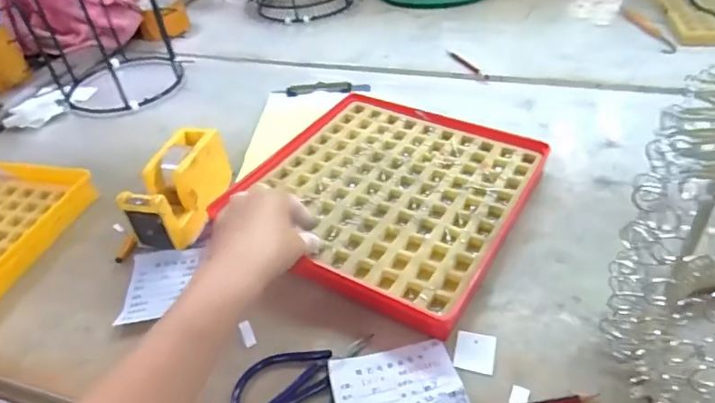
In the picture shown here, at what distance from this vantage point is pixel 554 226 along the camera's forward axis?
49.8cm

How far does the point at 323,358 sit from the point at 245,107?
46.4 centimetres

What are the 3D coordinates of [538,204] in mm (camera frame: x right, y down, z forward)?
(189, 3, 521)

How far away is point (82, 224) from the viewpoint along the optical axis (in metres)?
0.582

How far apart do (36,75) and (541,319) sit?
82.6cm

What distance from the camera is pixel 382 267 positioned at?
0.453m

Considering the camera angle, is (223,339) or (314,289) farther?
(314,289)

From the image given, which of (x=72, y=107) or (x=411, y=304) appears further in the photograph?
(x=72, y=107)

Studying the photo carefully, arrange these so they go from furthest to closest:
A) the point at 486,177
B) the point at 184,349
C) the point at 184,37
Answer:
the point at 184,37 → the point at 486,177 → the point at 184,349

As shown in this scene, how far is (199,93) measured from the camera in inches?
31.08

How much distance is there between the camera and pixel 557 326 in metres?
0.418

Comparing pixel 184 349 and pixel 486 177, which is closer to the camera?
pixel 184 349

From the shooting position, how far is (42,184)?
2.019ft

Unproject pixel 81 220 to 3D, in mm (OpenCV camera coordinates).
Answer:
(-312, 21, 585)

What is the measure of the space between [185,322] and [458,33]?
27.05 inches

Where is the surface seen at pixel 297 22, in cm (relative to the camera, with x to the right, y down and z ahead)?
(-10.9, -32.9, 94.1)

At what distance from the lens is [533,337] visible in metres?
0.410

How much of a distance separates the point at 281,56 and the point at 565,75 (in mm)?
454

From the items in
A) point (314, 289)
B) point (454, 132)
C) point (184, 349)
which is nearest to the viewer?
point (184, 349)

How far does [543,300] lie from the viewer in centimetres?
44.0

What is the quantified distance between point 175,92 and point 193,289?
53.3cm

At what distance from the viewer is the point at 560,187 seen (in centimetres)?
54.4

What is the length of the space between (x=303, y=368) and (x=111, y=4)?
2.479 ft
